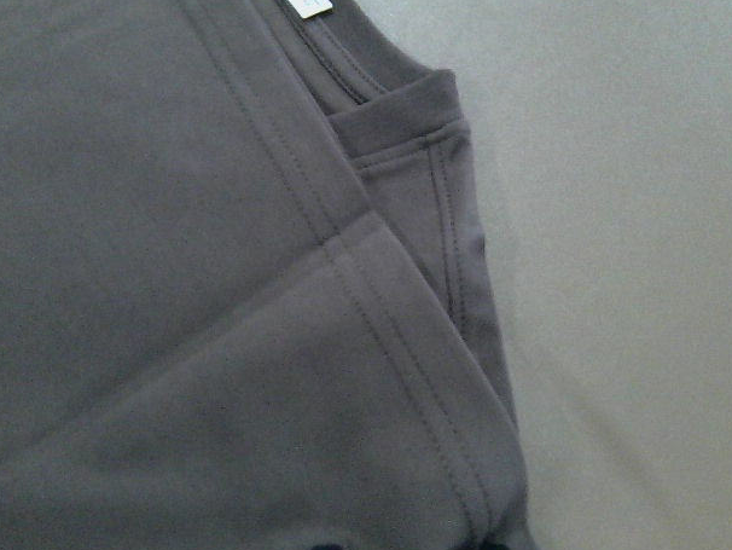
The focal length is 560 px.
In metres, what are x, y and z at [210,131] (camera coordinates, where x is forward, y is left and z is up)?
(0.185, 0.051, 0.048)

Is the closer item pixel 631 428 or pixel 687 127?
pixel 631 428

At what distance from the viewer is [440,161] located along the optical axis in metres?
0.18

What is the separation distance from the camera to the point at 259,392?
0.525 feet

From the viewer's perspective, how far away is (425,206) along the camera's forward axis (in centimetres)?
17.7

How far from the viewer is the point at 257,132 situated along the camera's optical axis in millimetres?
184

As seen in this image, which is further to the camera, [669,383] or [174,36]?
[174,36]

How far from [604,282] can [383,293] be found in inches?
2.66

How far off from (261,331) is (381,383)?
38 mm

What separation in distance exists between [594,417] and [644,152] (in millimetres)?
86

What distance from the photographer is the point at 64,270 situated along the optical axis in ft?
0.57

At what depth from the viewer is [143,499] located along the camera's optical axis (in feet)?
0.50

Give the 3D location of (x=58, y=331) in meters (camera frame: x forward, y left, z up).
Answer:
(0.169, 0.094, -0.017)

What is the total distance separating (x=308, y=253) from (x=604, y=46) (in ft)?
0.40

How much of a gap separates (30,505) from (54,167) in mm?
104

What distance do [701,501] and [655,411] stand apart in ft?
0.09

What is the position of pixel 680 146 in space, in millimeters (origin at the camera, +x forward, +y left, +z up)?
(181, -102, 41)

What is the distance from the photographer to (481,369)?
164 mm

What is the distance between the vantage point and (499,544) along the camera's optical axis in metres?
0.15

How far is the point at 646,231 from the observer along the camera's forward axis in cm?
17.4
